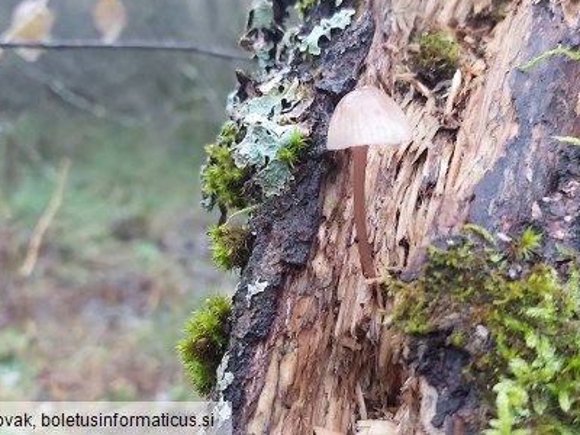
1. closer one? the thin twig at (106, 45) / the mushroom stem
mushroom stem
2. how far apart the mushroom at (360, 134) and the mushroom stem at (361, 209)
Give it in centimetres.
3.1
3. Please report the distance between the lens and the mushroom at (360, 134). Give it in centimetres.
28.6
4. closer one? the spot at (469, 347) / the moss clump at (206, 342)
spot at (469, 347)
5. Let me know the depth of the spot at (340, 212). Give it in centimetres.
32.5
